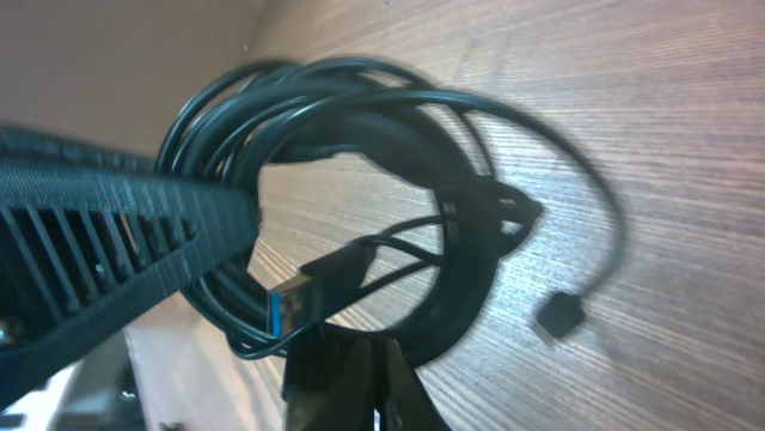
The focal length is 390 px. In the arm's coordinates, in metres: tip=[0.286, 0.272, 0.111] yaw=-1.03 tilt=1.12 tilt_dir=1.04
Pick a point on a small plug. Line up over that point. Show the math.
Small plug: pixel (562, 316)
Going straight down, the gripper lands at: (572, 383)
Offset right in the image: about 0.002 m
Offset up in the image: about 0.030 m
Image right, in the arm's axes = (cos(yaw), sin(yaw)) = (cos(-1.03), sin(-1.03)) = (0.515, -0.857)
Image up, in the arm's axes = (-sin(yaw), cos(yaw)) = (0.857, 0.515)
Move = offset right * image right + offset up * image up = 0.002 * (0.515, -0.857) + 0.030 * (0.857, 0.515) = (0.027, 0.014) m
New position = tip + move = (0.286, 0.272) + (0.027, 0.014) = (0.313, 0.286) m
Distance to move = sqrt(0.027^2 + 0.014^2) = 0.030 m
Already lined up (within 0.02 m)? 0.030 >= 0.02, so no
